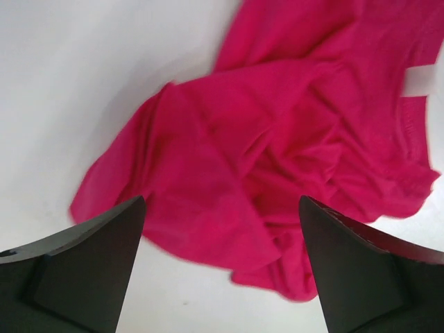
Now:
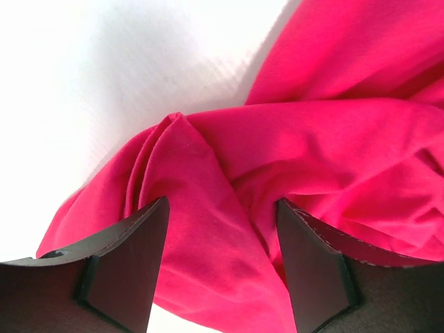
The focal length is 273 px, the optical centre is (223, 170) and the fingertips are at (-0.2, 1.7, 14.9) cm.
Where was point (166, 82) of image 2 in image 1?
[162, 69]
